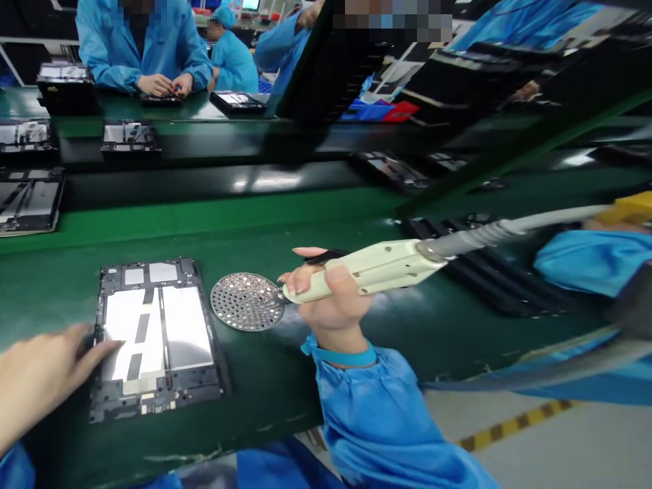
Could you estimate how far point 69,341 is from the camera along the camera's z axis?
0.114 m

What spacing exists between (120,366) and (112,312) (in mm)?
85

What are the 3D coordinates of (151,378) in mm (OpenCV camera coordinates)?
(-177, 210, 189)

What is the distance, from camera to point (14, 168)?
0.679 ft

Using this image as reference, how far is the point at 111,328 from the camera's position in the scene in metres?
0.190

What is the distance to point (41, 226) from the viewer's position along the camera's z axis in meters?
0.193

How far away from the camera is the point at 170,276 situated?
0.271 m

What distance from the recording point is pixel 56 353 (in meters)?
0.100

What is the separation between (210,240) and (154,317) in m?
0.208

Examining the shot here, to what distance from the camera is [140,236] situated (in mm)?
307

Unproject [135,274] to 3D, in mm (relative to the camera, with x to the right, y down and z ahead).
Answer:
(-261, 63, 242)

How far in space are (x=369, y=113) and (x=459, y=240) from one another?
1176 mm

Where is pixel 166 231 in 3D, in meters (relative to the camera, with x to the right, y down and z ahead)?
(-0.280, -0.035, 0.345)

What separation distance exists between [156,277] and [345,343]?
0.834 feet

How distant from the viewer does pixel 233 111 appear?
79.0 centimetres

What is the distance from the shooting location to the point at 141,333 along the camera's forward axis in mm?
207
